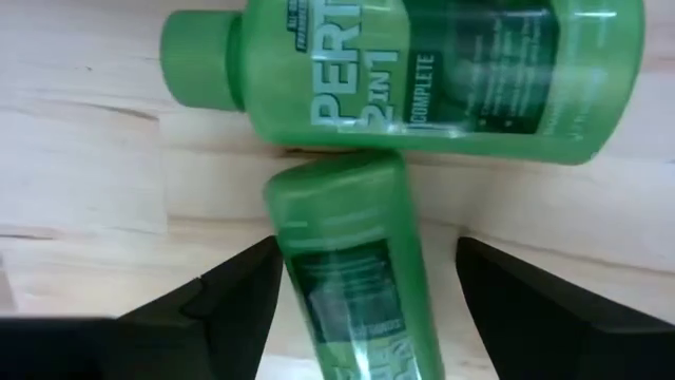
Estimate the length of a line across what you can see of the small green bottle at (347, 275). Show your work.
Real size ≈ 3.6 cm
Endpoints: (293, 287), (423, 260)
Size in pixels = √((423 - 293)² + (287 - 260)²) = 133 px
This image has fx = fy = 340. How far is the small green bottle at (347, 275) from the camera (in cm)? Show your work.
Depth = focal length · real size / size in pixels = 340 · 3.6 / 133 = 9.2 cm
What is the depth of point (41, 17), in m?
0.10
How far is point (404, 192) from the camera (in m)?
0.09
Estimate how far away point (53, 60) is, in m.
0.10
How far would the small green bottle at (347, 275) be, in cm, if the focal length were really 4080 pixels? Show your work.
Depth = focal length · real size / size in pixels = 4080 · 3.6 / 133 = 110.4 cm
